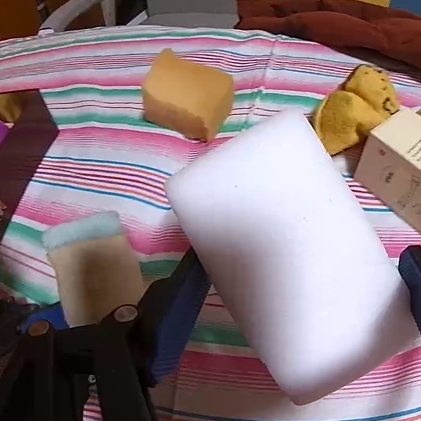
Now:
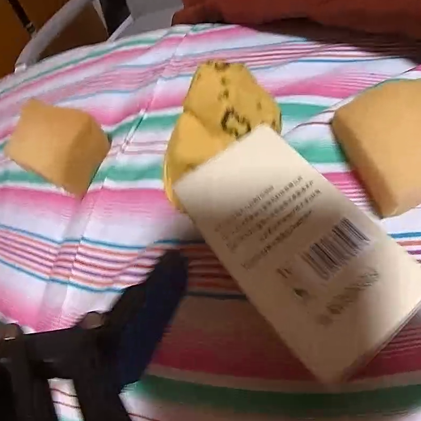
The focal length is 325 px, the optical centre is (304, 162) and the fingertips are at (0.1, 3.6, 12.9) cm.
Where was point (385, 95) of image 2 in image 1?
out of view
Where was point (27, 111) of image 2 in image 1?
[162, 59]
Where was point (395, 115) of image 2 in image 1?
out of view
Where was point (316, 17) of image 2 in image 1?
[388, 52]
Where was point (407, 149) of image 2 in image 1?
out of view
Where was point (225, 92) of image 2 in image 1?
[385, 86]
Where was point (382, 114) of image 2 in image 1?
out of view
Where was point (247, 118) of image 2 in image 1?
[393, 103]
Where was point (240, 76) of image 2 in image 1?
[386, 79]
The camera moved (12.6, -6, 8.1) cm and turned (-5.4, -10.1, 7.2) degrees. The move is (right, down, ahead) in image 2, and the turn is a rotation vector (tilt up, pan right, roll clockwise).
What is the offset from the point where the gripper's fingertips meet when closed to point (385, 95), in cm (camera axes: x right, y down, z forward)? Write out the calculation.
Same point in image 1: out of view, so can't triangulate
Estimated depth ≈ 15.9 cm
Right of the camera ≈ 4.1 cm
Down from the camera ≈ -3.4 cm
Offset = (right, down, depth) - fingertips = (4.1, -3.4, 15.9) - (0.1, 3.6, 12.9) = (4.0, -7.0, 3.0) cm
Is that point where the fingertips would close? no
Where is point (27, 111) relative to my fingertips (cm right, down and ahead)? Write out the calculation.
Same point in image 1: (162, 59)
Lens distortion: too large to triangulate
Estimated depth ≈ 18.0 cm
Right of the camera ≈ -21.4 cm
Down from the camera ≈ -4.0 cm
Offset = (right, down, depth) - fingertips = (-21.4, -4.0, 18.0) - (0.1, 3.6, 12.9) = (-21.5, -7.6, 5.1) cm
Is that point where the fingertips would close? no
